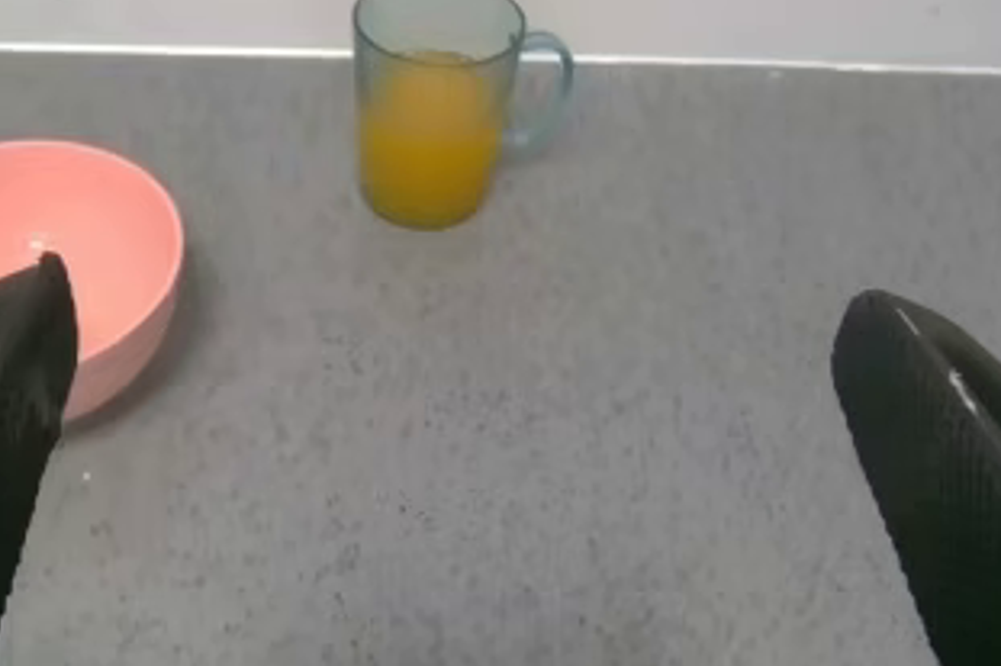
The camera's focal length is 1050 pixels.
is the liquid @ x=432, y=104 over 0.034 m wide Yep.
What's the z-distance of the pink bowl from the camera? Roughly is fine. About 0.50 m.
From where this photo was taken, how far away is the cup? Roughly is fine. About 0.53 m.
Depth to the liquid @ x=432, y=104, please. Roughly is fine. About 0.50 m.
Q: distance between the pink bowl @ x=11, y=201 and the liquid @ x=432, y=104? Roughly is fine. About 0.21 m.
